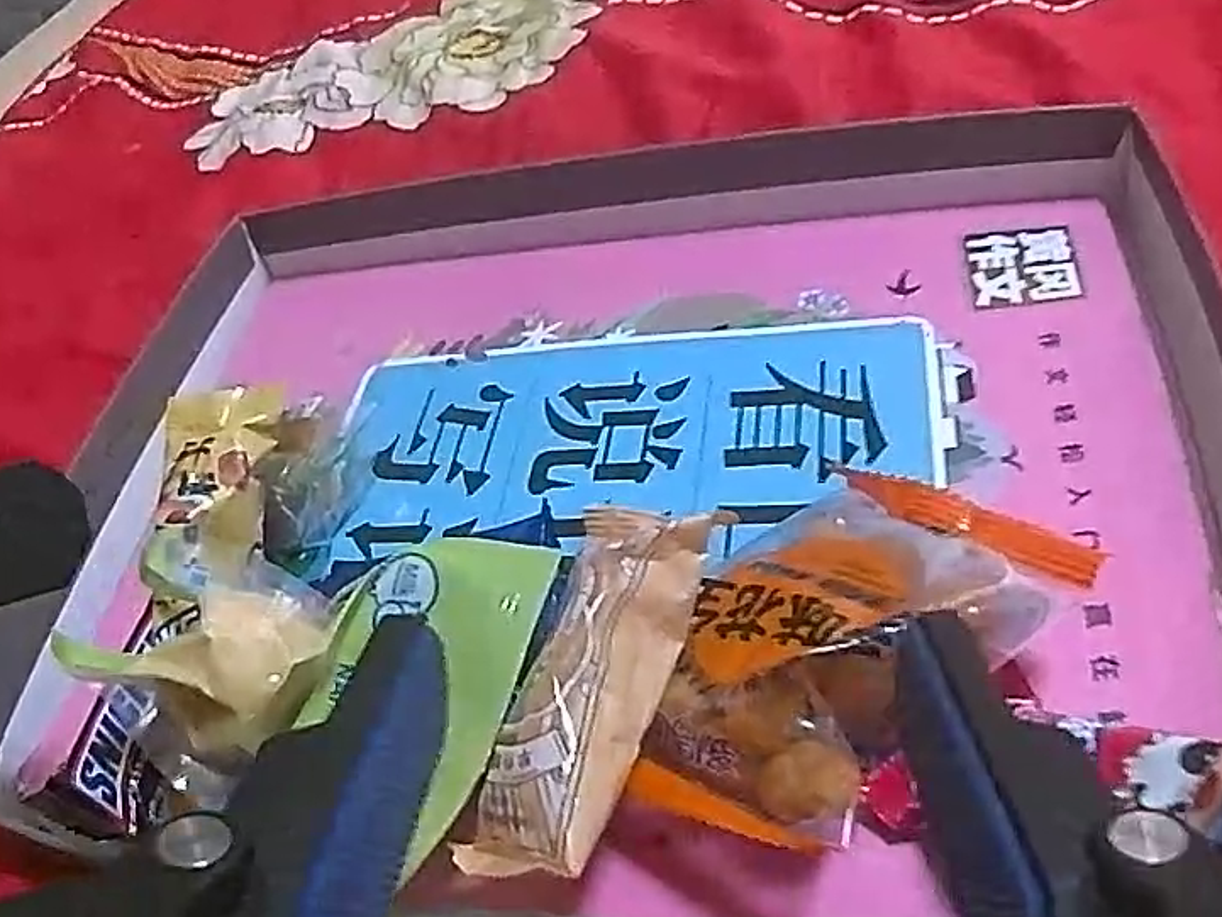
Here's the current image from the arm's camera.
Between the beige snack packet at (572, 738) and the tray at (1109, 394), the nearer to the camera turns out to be the beige snack packet.
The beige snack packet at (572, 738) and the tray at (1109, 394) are 15.4 cm apart.
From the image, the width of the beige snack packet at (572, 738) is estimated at 2.2 cm.
